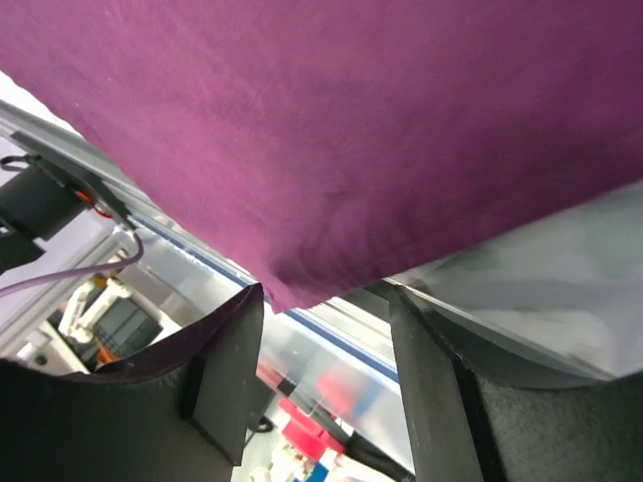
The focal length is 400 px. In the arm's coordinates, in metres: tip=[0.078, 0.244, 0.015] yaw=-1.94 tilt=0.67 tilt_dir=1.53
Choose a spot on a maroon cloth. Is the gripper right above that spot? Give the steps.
Maroon cloth: pixel (340, 143)
Where the gripper would land: (334, 284)
Error right in the image ≈ -0.002 m
Error up in the image ≈ 0.074 m
Image right, in the arm's axes = (cos(yaw), sin(yaw)) = (cos(-1.94), sin(-1.94)) = (-0.361, -0.933)
Image up, in the arm's axes = (-sin(yaw), cos(yaw)) = (0.933, -0.361)
Move = error right × image right + error up × image up = -0.002 × (-0.361, -0.933) + 0.074 × (0.933, -0.361) = (0.070, -0.025) m
New position = tip + move = (0.078, 0.244) + (0.070, -0.025) = (0.148, 0.219) m
Length of the move = √(0.070² + (-0.025)²) = 0.074 m
Lined up (within 0.02 m)? 0.074 ≥ 0.02, so no
